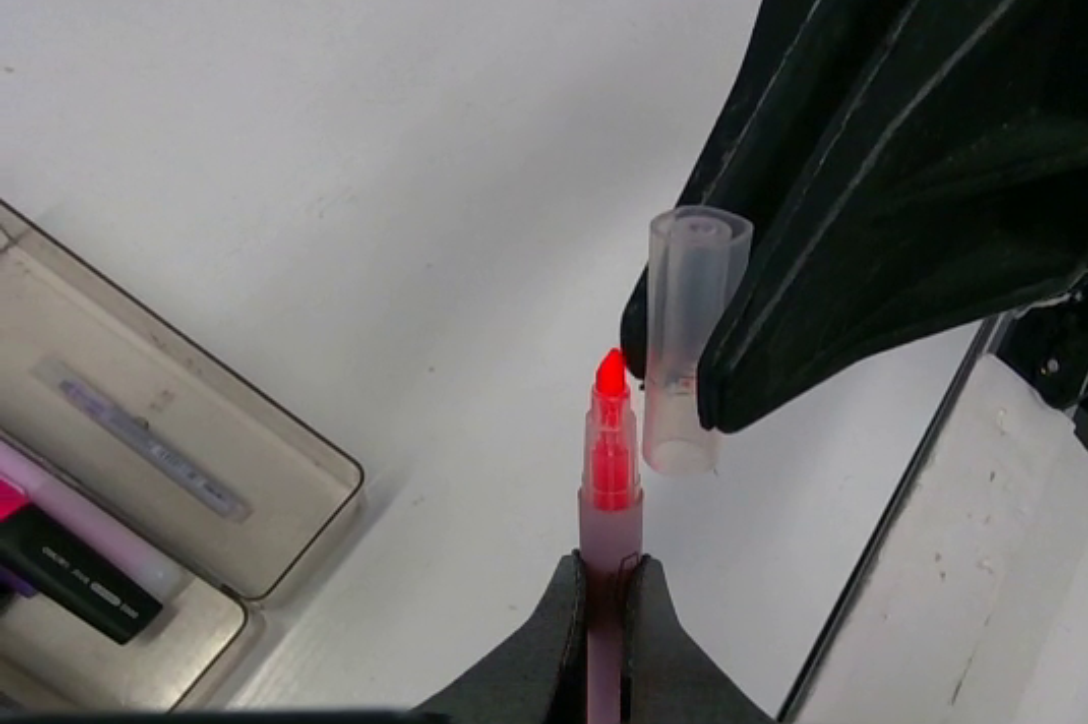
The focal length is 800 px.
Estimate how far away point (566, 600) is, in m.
0.119
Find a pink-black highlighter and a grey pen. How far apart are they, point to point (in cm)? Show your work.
Pink-black highlighter: at (64, 562), depth ≈ 34.9 cm
Grey pen: at (147, 438), depth ≈ 39.5 cm
Offset in the image plane ≈ 5.8 cm
Depth offset = 39.5 - 34.9 = 4.6 cm
Distance = sqrt(offset in the image plane^2 + depth offset^2) = sqrt(5.8^2 + 4.6^2) = 7.4 cm
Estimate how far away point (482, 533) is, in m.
0.441
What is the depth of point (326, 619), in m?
0.406
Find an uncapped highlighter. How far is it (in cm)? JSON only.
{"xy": [611, 474], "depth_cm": 12.5}
